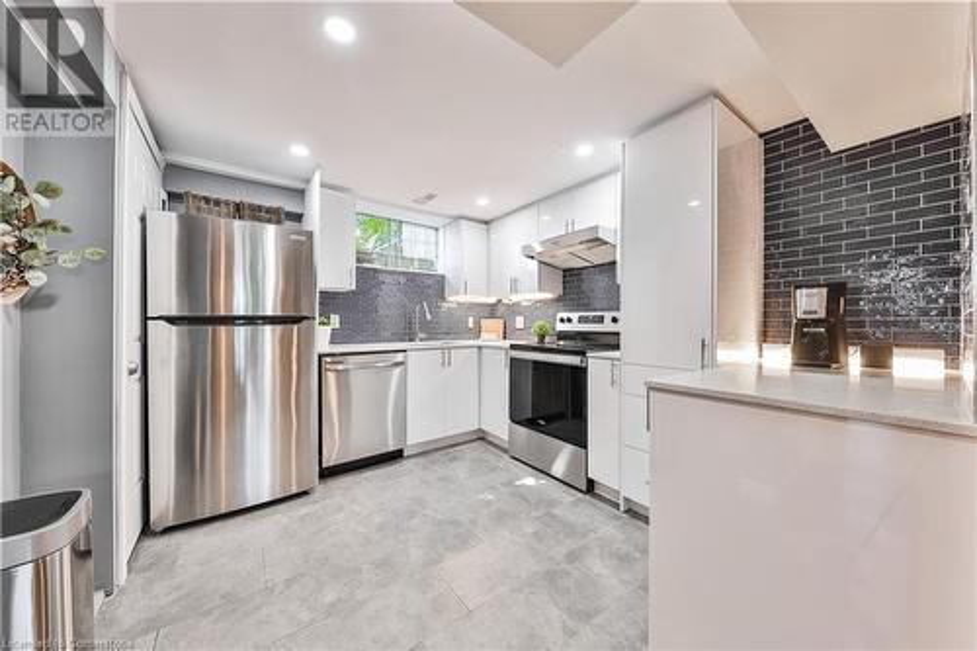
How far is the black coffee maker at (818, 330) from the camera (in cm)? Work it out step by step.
Edges: (818, 283), (818, 368)
Physical size ≈ 37.1 cm
Size in pixels = 368 - 283 = 85 px
Focal length ≈ 380 px
Distance from the camera = focal length · physical size / size in pixels = 380 · 37.1 / 85 = 165.9 cm
